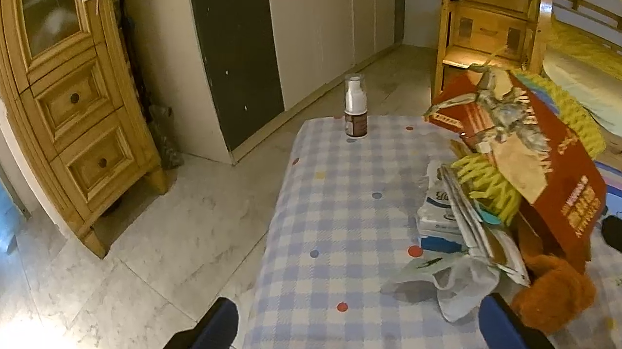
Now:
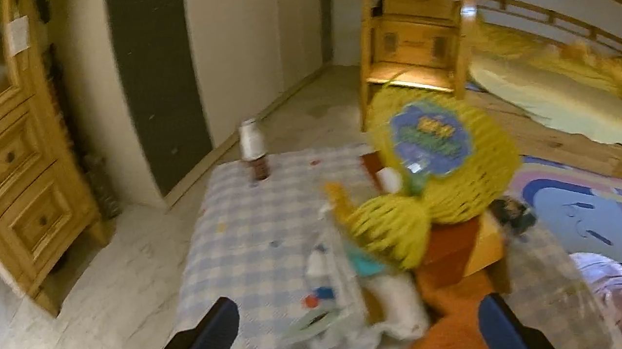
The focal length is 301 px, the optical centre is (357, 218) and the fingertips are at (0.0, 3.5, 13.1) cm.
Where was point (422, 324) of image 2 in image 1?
[527, 277]
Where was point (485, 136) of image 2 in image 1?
[573, 115]
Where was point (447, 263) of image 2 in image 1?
[542, 228]
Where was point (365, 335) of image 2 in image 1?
[487, 275]
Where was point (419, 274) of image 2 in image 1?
[519, 234]
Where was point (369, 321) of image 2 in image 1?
[493, 262]
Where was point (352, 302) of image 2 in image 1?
[478, 244]
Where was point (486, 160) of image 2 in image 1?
[574, 137]
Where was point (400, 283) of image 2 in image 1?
[508, 237]
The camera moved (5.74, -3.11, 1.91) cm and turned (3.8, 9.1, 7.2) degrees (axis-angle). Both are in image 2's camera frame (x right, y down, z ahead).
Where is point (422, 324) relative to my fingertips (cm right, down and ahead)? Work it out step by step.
Same point in image 1: (527, 277)
Lens distortion: too large to triangulate
Estimated depth ≈ 19.6 cm
Right of the camera ≈ 4.5 cm
Down from the camera ≈ 7.4 cm
From the fingertips = (right, down, depth) − fingertips = (4.5, 7.4, 19.6) − (0.0, 3.5, 13.1) = (4.5, 3.9, 6.5) cm
Between the fingers? no
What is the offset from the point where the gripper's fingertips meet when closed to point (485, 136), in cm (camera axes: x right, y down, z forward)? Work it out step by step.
Same point in image 1: (573, 115)
Lens distortion: too large to triangulate
Estimated depth ≈ 21.2 cm
Right of the camera ≈ 9.9 cm
Down from the camera ≈ -6.4 cm
From the fingertips = (right, down, depth) − fingertips = (9.9, -6.4, 21.2) − (0.0, 3.5, 13.1) = (9.9, -9.9, 8.1) cm
Between the fingers? no
